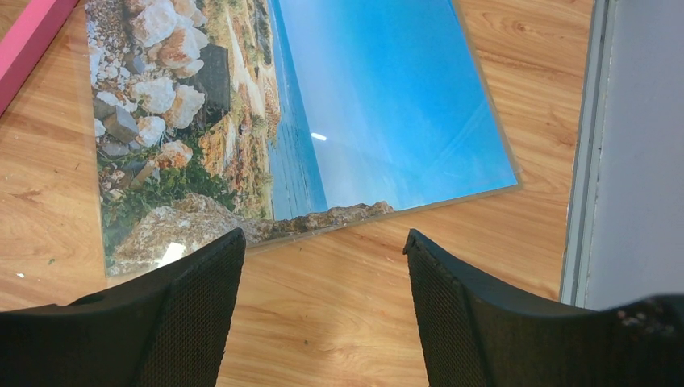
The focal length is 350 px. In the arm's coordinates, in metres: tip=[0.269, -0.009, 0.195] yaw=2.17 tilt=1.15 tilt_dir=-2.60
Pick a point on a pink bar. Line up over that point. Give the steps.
Pink bar: pixel (34, 30)
Spot straight below the gripper: (310, 267)
Error right in the image ≈ -0.271 m
Error up in the image ≈ 0.220 m
Image right, in the arm's axes = (cos(yaw), sin(yaw)) = (cos(2.17), sin(2.17)) = (-0.564, 0.826)
Image up, in the arm's axes = (-sin(yaw), cos(yaw)) = (-0.826, -0.564)
Move = error right × image right + error up × image up = -0.271 × (-0.564, 0.826) + 0.220 × (-0.826, -0.564) = (-0.029, -0.348) m
New position = tip + move = (0.269, -0.009) + (-0.029, -0.348) = (0.240, -0.357) m
Length of the move = √((-0.029)² + (-0.348)²) = 0.349 m
Lined up before the move (within 0.02 m)? 0.349 ≥ 0.02, so no
